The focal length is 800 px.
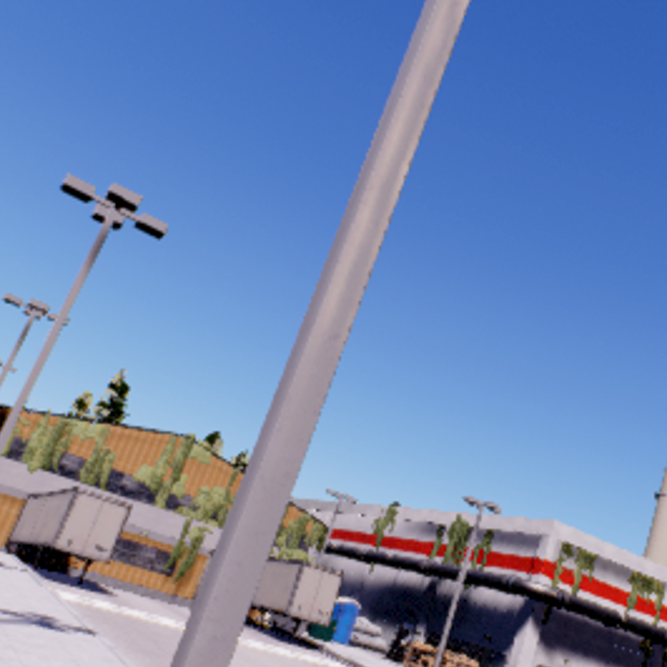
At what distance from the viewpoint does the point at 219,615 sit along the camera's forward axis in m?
3.39

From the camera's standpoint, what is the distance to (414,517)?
63.0 metres

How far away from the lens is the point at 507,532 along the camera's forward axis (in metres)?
52.2

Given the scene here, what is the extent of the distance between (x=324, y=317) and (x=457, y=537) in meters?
55.7

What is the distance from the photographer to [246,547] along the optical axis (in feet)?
11.4

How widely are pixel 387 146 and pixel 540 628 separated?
48.2 m

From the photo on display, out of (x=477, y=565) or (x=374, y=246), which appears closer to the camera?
(x=374, y=246)

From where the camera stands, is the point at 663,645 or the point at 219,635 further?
the point at 663,645

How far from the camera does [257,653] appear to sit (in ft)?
109

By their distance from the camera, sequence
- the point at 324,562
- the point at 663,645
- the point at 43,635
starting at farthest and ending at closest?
the point at 324,562 → the point at 663,645 → the point at 43,635

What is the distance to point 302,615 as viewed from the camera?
43.0m

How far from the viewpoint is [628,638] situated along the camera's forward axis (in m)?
49.6

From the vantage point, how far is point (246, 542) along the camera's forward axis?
3.48 metres

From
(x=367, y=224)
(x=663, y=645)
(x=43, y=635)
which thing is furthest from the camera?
(x=663, y=645)

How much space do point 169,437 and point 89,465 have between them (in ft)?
17.3

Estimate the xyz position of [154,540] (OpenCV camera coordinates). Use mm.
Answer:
(-11296, 14020, 55762)

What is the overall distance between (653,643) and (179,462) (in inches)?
1356

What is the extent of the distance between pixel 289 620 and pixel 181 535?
9.92m

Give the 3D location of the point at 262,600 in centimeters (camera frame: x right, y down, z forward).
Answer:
(-360, 1528, 4613)

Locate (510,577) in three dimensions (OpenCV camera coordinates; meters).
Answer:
(11.16, 15.22, 47.69)

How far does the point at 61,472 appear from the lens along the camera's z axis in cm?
5428

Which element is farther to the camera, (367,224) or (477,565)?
(477,565)

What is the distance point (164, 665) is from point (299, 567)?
21529 mm
